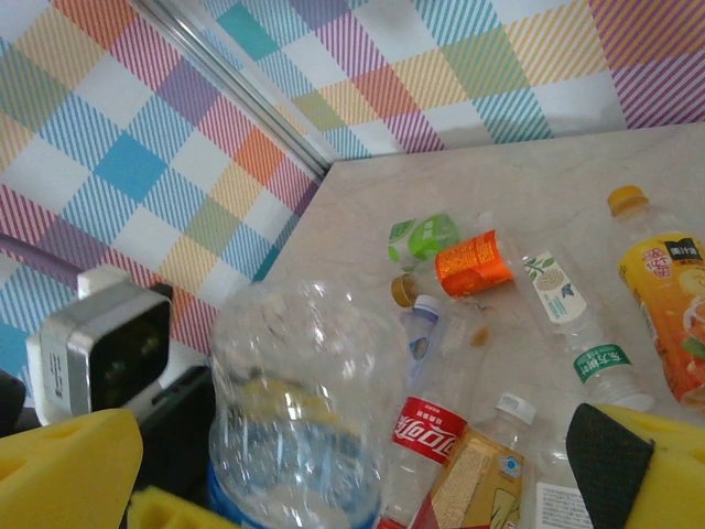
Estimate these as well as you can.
(1) Robot, is the orange cap at pixel x=628, y=197 under 20 centimetres from your finger tips? Write 1 for yes and 0 for no.
Solution: 0
(2) How much more forward travel do the fingers need to be level with the juice bottle at pixel x=659, y=254?
Solution: 24.4 centimetres
(3) Relative to my fingertips, how far to the side is the juice bottle at pixel x=659, y=254?
Solution: Right by 24.5 centimetres
